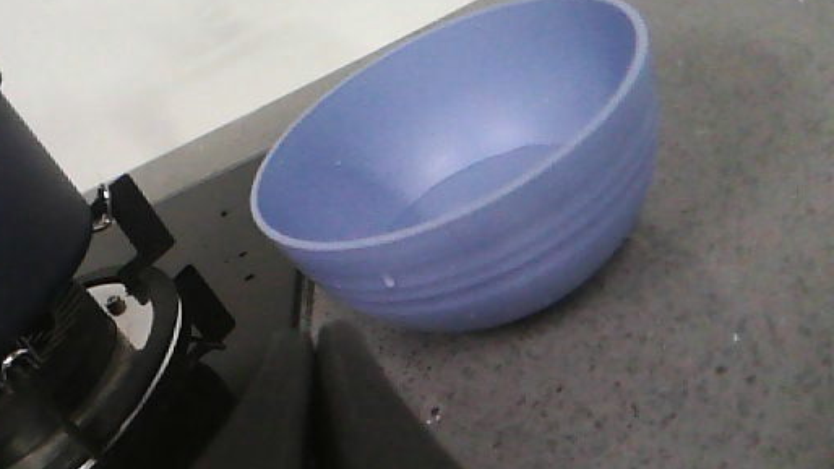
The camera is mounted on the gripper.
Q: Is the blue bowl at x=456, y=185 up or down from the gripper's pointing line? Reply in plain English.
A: For pointing at the blue bowl at x=456, y=185, the required vertical shift in the gripper frame is down.
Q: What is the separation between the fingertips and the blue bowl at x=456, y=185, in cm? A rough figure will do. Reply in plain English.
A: From the end effector fingertips to the blue bowl it is 24 cm.
